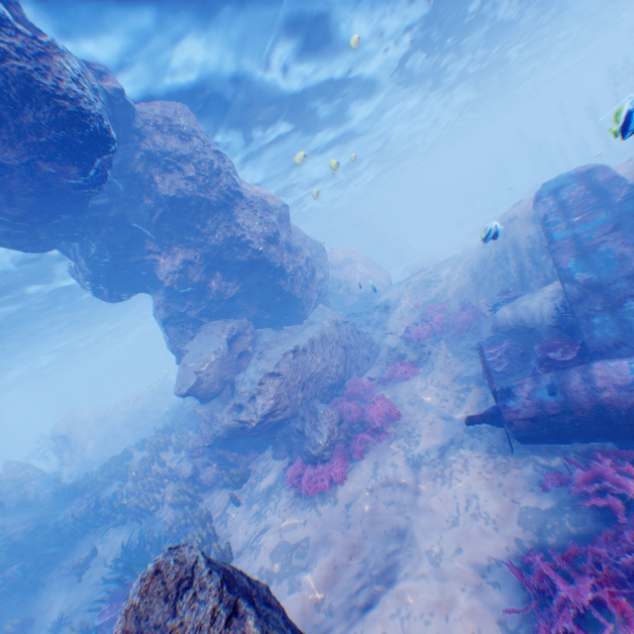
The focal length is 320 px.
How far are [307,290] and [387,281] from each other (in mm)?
10048

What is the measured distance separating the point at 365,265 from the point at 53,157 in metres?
20.3

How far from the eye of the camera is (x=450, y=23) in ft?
53.7

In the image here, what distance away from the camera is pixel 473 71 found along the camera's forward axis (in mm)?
25344

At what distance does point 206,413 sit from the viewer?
11250 mm

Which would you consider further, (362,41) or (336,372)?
(362,41)

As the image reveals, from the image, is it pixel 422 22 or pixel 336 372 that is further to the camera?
pixel 422 22

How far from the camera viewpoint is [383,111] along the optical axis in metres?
22.8

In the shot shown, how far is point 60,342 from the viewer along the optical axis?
34531 mm

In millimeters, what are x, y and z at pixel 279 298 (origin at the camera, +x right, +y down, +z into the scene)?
(-1634, -806, 13945)

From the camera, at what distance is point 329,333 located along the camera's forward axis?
1288 centimetres

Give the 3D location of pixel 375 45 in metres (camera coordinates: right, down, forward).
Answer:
(2.71, -12.50, 14.57)

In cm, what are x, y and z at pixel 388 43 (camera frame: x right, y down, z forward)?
(340, -1295, 1499)

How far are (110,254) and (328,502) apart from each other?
10.6m

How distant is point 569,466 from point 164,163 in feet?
43.6

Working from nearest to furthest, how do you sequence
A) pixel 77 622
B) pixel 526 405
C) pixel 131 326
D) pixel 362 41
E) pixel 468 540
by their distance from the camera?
pixel 468 540 < pixel 526 405 < pixel 77 622 < pixel 362 41 < pixel 131 326

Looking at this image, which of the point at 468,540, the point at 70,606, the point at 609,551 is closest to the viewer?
the point at 609,551

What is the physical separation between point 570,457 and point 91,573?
14.2 meters

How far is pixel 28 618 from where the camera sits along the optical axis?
31.1 ft

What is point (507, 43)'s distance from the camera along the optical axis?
77.3ft

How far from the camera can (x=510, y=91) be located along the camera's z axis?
40.2m

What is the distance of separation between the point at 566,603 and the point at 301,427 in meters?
7.21

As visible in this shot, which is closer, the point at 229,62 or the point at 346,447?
the point at 346,447
